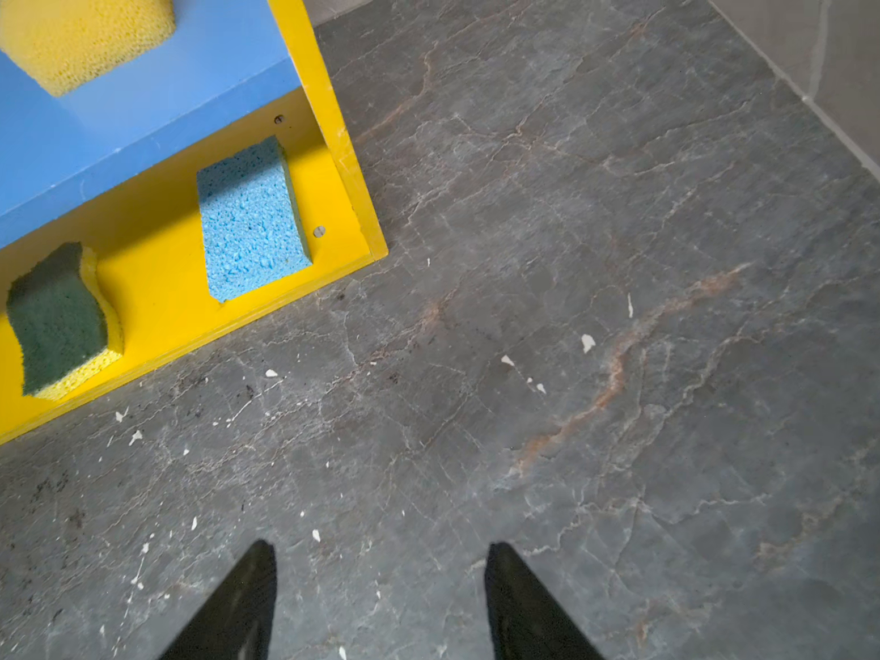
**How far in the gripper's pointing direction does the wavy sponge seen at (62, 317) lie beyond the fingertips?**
19.7 cm

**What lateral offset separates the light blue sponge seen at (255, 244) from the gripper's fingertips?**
9.7 cm left

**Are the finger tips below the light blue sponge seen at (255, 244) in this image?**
yes

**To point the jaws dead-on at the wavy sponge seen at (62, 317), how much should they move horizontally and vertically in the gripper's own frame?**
24.3 cm left; 2.5 cm down

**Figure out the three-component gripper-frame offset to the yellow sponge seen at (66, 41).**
14.0 cm left; 12.3 cm up; 13.9 cm forward

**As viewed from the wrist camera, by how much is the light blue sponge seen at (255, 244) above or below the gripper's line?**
2.2 cm up

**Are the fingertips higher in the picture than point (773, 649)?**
yes

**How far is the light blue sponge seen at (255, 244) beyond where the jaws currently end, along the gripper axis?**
21.5 cm

